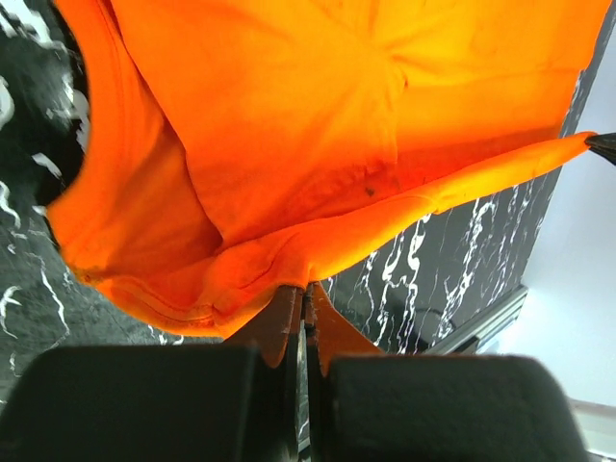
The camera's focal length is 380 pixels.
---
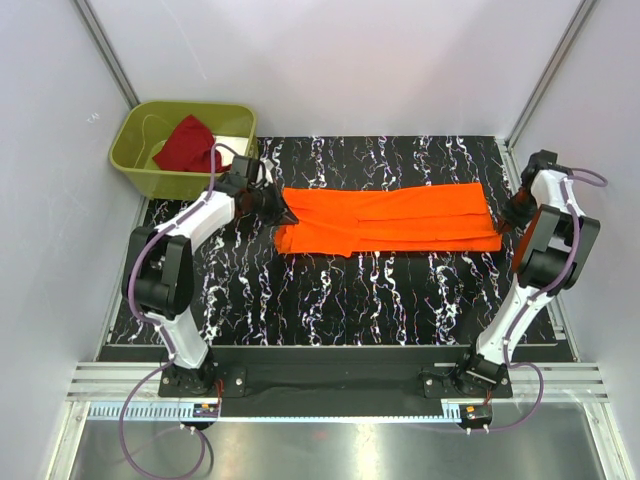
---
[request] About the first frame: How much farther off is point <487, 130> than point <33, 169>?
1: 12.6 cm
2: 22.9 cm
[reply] 2
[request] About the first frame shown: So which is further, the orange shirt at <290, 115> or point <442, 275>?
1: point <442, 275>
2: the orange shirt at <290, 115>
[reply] 1
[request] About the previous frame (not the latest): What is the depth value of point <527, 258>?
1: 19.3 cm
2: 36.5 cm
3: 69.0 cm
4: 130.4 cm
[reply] 3
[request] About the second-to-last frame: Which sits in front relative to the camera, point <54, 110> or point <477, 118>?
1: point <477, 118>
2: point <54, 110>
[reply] 2
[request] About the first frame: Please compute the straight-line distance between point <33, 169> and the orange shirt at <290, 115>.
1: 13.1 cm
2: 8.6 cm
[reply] 1
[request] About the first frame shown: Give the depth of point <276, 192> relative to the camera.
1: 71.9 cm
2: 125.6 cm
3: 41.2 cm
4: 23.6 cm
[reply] 4
